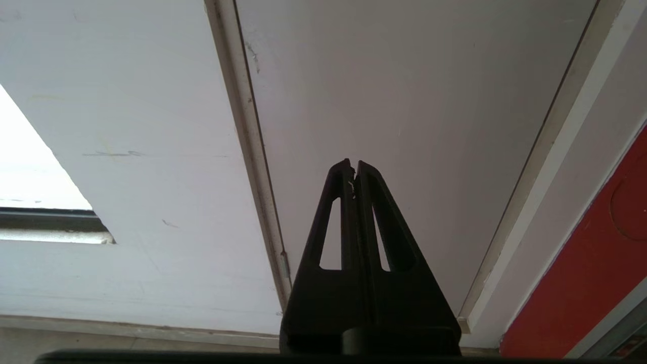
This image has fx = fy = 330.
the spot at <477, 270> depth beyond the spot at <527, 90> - 31 centimetres
